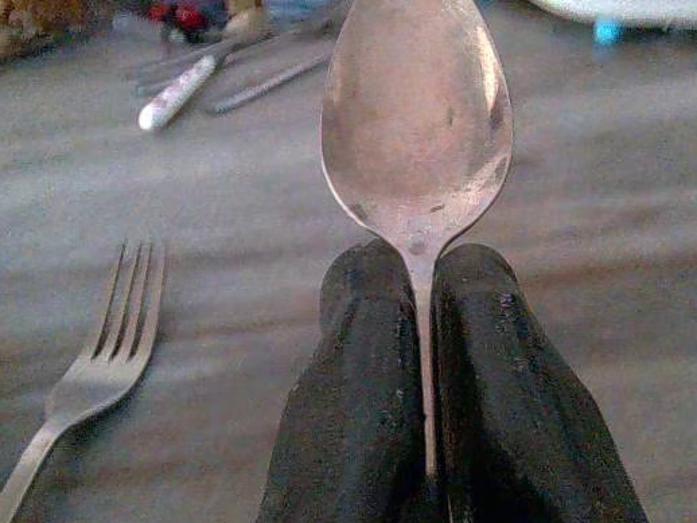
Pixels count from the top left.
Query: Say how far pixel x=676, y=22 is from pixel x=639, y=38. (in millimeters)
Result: 21
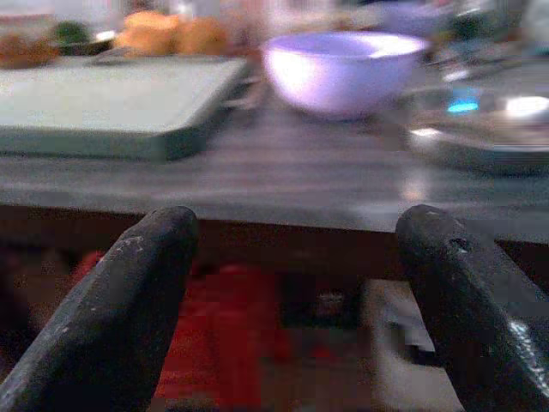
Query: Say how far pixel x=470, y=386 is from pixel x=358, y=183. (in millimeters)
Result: 161
